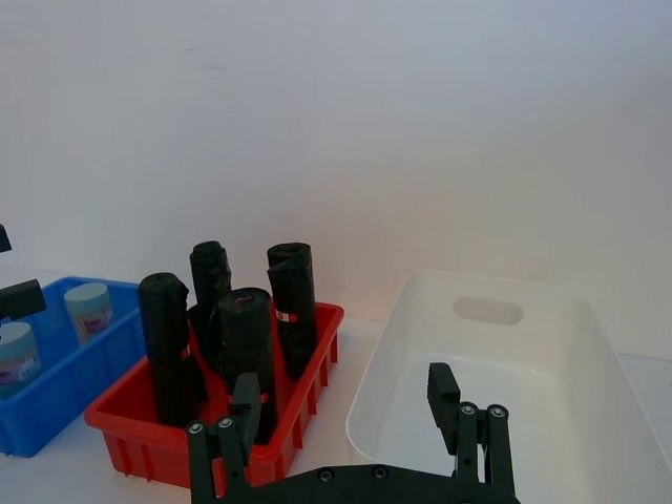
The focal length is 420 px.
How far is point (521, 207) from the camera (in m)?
0.497
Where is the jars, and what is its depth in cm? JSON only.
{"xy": [87, 307], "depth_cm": 51.1}
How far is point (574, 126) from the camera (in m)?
0.448
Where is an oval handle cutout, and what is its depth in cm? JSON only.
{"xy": [488, 311], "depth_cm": 48.9}
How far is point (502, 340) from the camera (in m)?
0.492
